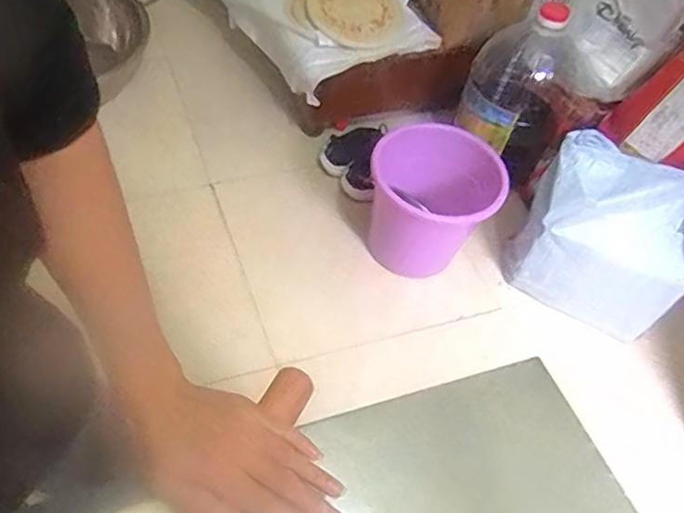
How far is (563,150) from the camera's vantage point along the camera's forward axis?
1.379 meters

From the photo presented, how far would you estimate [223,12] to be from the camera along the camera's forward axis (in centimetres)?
210.4

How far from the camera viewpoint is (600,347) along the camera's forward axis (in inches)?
61.31

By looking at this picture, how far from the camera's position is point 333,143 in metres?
1.747

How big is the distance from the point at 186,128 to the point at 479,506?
1506mm

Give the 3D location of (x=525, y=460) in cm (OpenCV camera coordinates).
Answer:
(15.2, 17.2, 52.9)

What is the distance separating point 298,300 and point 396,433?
98.2cm

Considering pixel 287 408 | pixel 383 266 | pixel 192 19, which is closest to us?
pixel 287 408

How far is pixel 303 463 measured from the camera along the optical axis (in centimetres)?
44.8

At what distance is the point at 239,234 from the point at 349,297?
0.333 metres

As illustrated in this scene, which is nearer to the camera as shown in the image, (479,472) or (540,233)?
(479,472)

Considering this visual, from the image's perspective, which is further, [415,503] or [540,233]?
[540,233]

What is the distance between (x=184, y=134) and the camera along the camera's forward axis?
69.49 inches

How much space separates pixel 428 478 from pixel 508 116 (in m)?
1.290

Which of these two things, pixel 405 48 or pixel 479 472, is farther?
pixel 405 48

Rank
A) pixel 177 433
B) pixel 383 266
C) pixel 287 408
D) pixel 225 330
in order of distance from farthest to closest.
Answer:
pixel 383 266 → pixel 225 330 → pixel 287 408 → pixel 177 433

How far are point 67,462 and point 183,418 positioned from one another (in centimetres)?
9.5

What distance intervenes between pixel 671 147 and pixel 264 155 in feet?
3.372

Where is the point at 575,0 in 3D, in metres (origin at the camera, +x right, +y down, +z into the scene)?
(0.585, -0.649, 1.662)

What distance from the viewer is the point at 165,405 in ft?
1.431

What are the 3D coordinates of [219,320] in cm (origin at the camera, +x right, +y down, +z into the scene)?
(-30.1, 15.6, 146.5)

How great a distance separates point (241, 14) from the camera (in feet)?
5.999

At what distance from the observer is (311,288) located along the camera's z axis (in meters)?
1.531
